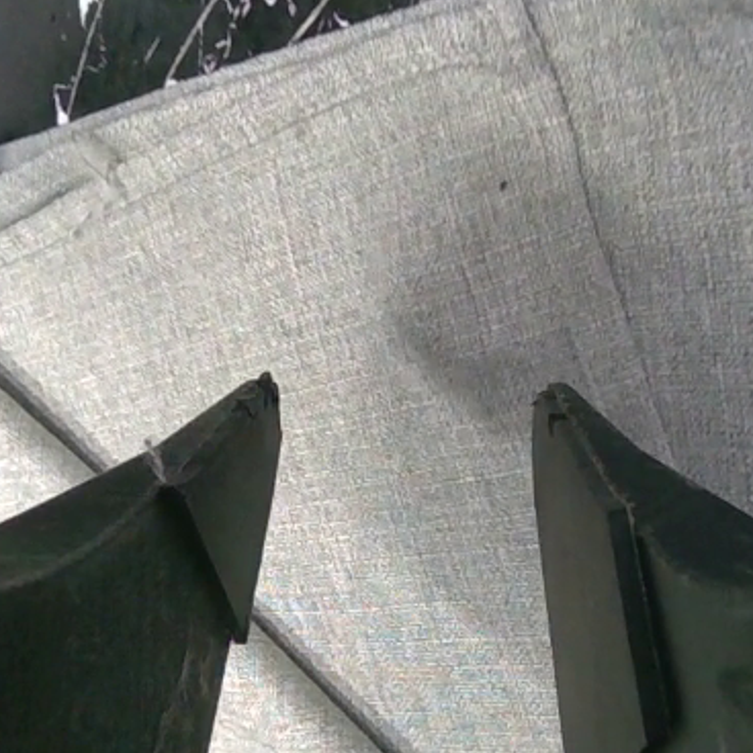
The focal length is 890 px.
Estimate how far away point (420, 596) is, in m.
0.19
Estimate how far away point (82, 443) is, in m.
0.24
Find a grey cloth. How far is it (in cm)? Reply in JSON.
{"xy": [543, 185], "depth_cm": 16.2}
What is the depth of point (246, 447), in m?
0.12
